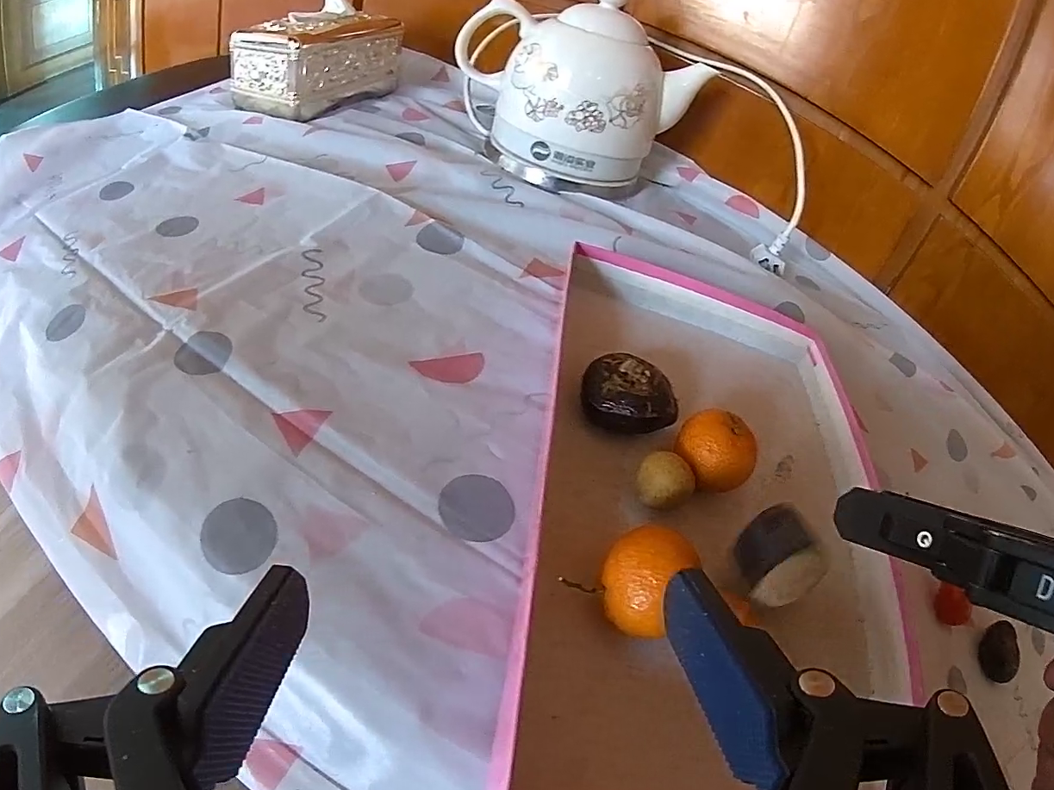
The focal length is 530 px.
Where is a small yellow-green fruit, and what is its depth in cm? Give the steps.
Position in the image: (666, 480)
Edges: (649, 453), (676, 506)
Span in the image = sqrt((676 - 649)^2 + (506 - 453)^2) = 59 px
Real span: about 2.5 cm
Depth = focal length * real span / span in the image = 530 * 2.5 / 59 = 22.5 cm
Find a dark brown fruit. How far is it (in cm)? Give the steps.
Position in the image: (627, 391)
Edges: (629, 353), (629, 436)
Span in the image = 436 - 353 = 83 px
Real span: about 3.9 cm
Depth = focal length * real span / span in the image = 530 * 3.9 / 83 = 24.9 cm
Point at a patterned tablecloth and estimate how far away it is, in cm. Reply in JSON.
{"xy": [231, 309], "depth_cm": 25.3}
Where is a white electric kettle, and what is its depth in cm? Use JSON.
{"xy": [580, 102], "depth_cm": 36.3}
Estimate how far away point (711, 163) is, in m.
0.475
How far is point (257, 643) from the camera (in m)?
0.084
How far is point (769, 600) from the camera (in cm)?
18.4
